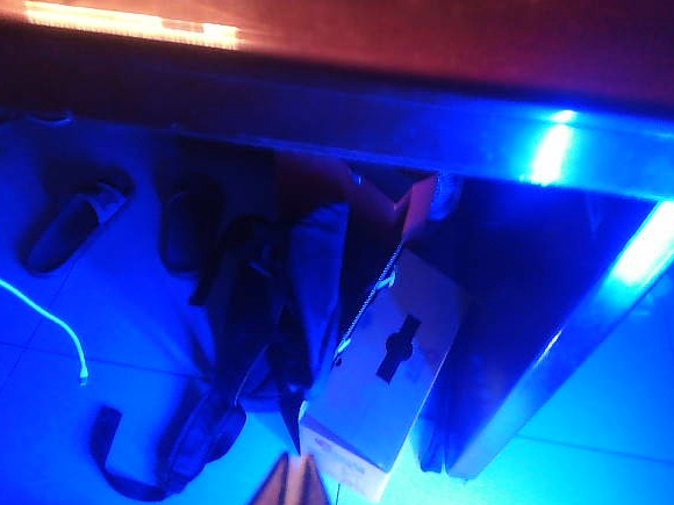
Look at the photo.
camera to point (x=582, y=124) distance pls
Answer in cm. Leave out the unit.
25.6
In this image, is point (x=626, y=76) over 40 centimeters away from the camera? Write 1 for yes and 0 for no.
0
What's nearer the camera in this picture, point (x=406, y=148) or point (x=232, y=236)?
point (x=406, y=148)
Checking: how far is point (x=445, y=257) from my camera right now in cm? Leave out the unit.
92.5
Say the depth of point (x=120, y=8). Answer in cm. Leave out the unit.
27.3
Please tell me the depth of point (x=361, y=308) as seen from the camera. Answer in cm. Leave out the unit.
72.9
